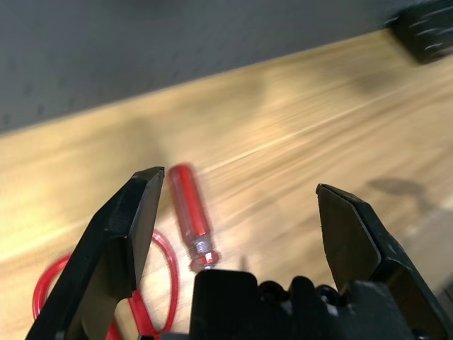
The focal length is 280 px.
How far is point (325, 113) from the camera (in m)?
0.293
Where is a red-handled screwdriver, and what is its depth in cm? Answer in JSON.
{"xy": [189, 207], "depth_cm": 22.1}
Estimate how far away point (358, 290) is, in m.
0.062
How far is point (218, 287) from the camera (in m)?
0.061
